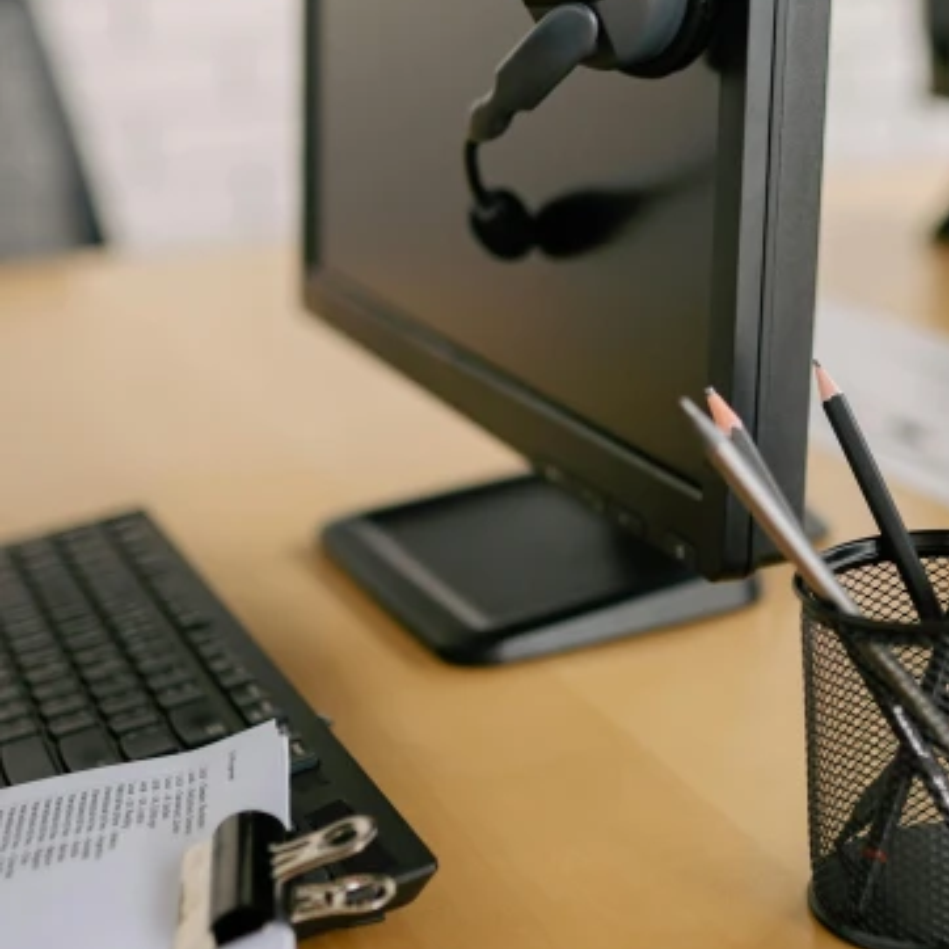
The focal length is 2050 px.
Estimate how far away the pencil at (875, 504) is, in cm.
69.7
